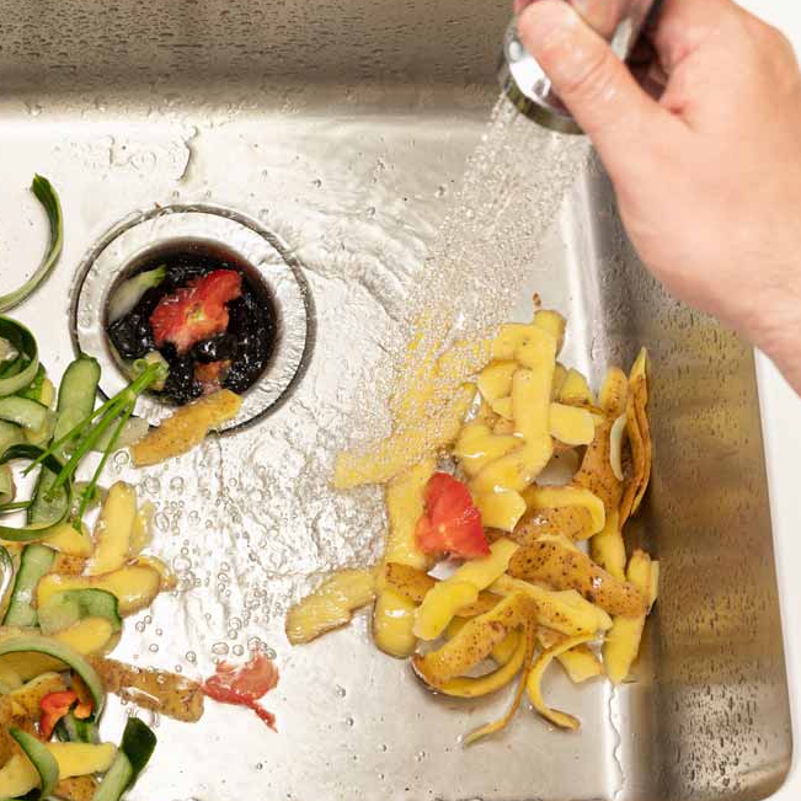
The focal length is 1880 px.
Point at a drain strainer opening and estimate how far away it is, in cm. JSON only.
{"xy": [195, 309], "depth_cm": 89.1}
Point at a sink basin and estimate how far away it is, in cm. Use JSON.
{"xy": [222, 143], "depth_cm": 93.0}
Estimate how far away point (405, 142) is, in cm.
93.2
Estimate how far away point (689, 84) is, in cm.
62.9
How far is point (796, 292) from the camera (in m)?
0.63
